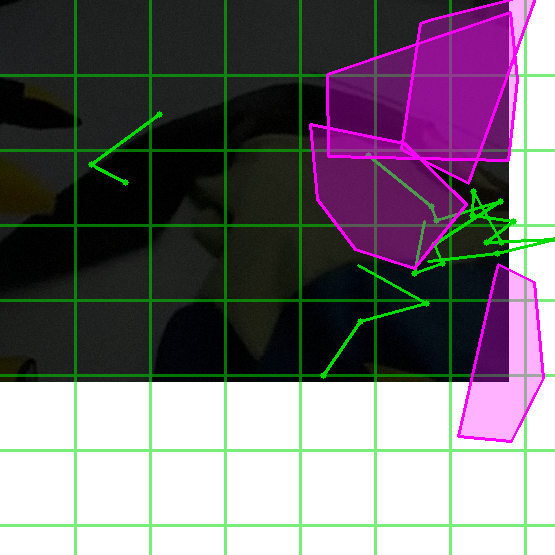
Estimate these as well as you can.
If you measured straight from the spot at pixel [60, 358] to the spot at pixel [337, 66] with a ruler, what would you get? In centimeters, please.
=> about 45.3cm
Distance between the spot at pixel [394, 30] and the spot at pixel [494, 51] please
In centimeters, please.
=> about 18.9cm
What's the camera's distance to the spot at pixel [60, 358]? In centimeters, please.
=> about 17.6cm
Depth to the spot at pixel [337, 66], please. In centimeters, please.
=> about 50.0cm
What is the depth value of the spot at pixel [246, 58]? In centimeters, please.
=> about 52.6cm
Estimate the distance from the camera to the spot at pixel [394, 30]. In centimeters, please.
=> about 65.6cm
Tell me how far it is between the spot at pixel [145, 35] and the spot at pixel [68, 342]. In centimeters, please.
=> about 59.1cm
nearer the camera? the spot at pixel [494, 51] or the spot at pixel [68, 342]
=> the spot at pixel [68, 342]
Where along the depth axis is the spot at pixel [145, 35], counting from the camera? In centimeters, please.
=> about 65.1cm
